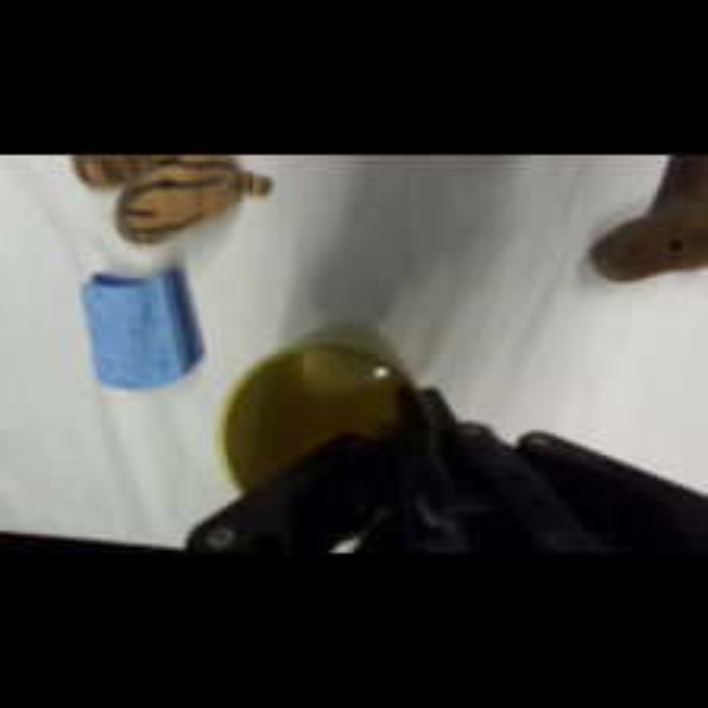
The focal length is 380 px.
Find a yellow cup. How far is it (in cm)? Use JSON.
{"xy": [267, 425], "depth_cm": 17.2}
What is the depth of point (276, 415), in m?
0.180
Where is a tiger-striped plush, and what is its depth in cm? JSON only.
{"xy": [165, 194], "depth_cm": 20.3}
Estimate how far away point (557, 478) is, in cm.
10.7
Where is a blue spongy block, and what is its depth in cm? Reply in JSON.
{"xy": [143, 333], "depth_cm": 25.1}
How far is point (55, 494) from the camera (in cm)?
33.0
